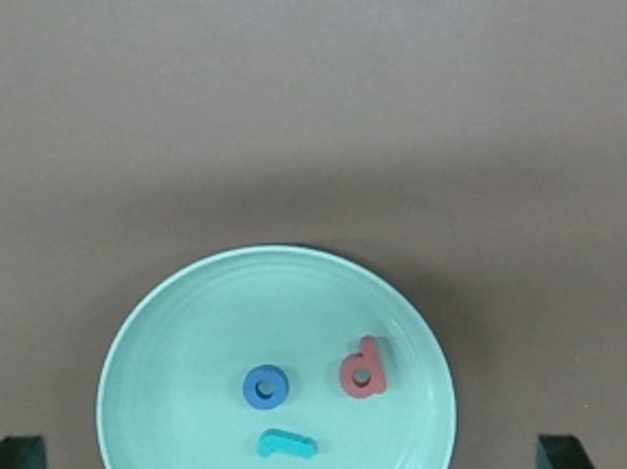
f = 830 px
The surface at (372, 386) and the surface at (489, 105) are 17 centimeters apart.
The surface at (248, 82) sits 46 centimeters from the camera.
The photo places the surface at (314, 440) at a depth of 49 centimeters.
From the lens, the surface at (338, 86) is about 45 centimeters away.
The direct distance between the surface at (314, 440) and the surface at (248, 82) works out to 21 centimeters.
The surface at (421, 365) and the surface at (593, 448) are 12 centimeters apart.
